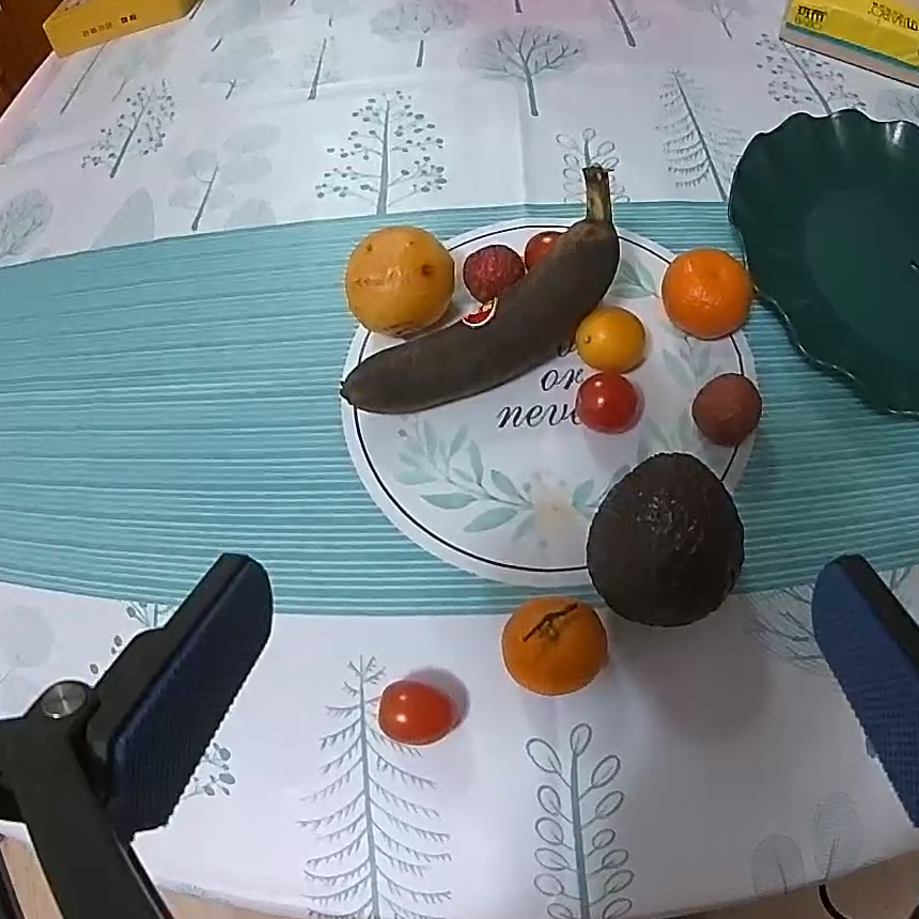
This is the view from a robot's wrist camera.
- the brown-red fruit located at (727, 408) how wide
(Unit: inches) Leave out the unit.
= 1.3
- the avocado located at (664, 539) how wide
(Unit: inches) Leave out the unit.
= 2.4
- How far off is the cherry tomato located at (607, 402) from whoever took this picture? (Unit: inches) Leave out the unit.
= 11.2
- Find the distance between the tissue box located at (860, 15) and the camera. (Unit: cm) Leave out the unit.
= 42.7
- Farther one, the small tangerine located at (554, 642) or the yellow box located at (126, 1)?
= yellow box
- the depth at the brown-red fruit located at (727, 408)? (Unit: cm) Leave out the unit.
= 27.7
